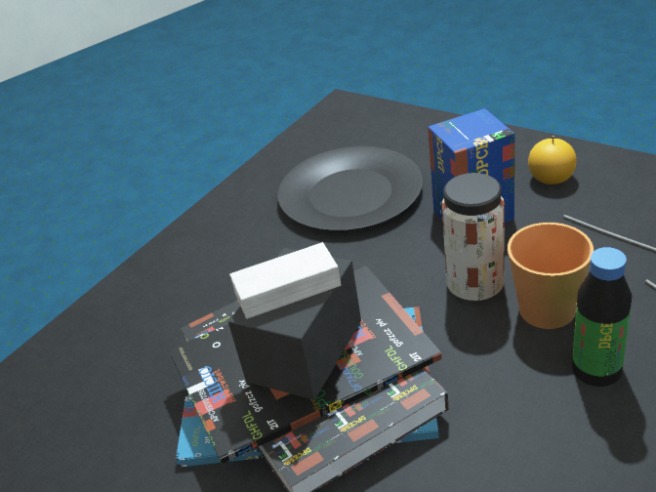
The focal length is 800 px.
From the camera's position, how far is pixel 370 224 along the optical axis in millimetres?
994

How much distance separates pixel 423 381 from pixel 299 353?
0.13 metres

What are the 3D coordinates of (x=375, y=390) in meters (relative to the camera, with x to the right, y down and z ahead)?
(0.045, 0.136, 0.755)

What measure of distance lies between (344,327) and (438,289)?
17.1 cm

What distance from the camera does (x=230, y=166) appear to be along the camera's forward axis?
237.8 centimetres

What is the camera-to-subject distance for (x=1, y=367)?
907 mm

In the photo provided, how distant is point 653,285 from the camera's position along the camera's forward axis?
0.86 meters

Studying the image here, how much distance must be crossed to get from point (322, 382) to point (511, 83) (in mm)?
1990

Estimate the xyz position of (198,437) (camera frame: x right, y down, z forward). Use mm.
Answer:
(-123, 183, 775)

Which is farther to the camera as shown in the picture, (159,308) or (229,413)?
(159,308)

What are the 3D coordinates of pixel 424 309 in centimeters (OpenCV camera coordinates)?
(10.6, 7.1, 88.4)

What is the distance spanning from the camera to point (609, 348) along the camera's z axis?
734 millimetres

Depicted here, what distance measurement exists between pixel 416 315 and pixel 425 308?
0.03 meters

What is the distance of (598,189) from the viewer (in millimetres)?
1009

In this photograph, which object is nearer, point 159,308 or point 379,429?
point 379,429

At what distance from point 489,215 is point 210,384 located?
1.061ft

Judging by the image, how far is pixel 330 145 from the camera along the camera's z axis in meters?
1.18

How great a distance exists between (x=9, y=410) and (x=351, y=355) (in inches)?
14.52

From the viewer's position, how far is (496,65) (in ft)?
8.69

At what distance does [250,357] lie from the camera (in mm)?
746
